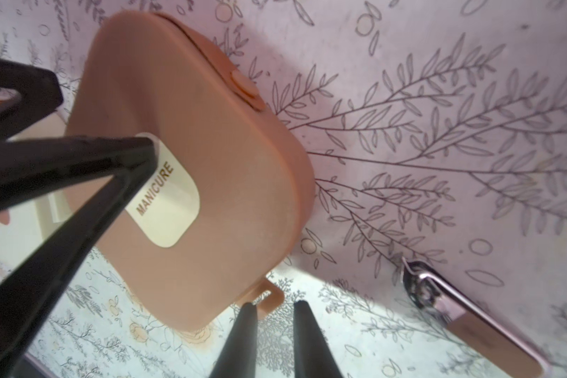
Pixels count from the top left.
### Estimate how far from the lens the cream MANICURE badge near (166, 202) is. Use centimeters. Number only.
9.9

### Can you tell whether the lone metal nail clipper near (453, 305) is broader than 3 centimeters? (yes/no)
No.

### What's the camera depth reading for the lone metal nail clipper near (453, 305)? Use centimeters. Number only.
8.2

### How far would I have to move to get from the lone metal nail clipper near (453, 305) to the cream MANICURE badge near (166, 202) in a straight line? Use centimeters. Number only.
11.3

